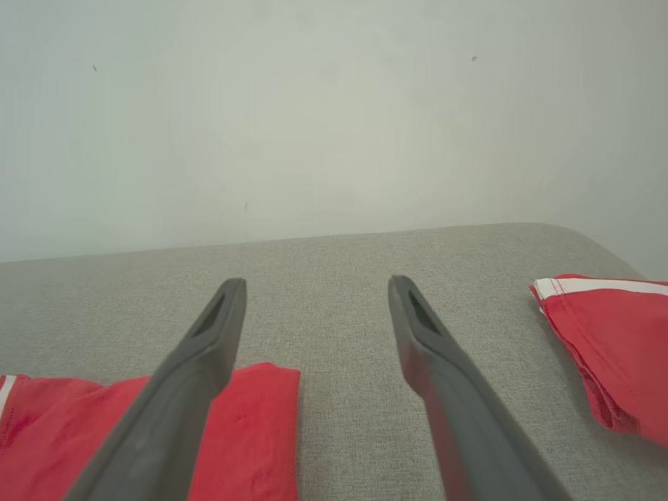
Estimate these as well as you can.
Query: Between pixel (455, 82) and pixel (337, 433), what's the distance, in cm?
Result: 52.3
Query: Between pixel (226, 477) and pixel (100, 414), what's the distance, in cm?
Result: 9.9
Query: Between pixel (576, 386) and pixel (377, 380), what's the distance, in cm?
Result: 14.2
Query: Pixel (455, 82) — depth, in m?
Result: 0.550
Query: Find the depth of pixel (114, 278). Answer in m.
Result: 0.429
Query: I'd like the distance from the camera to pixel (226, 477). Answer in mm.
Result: 186
